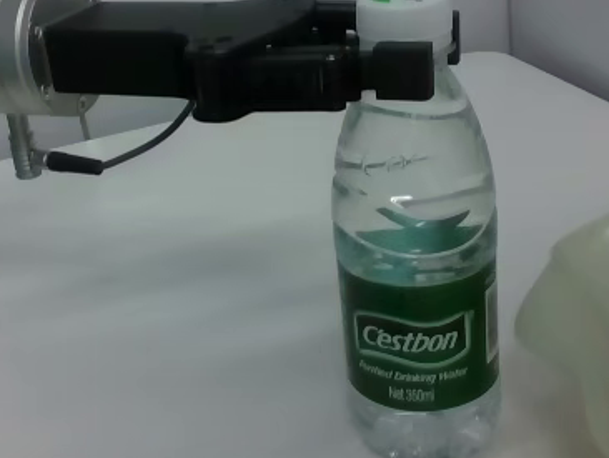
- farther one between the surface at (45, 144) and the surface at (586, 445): The surface at (45, 144).
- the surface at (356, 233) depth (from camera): 35.2 cm.
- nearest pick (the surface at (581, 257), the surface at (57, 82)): The surface at (57, 82).
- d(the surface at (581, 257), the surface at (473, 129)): 9.8 cm.
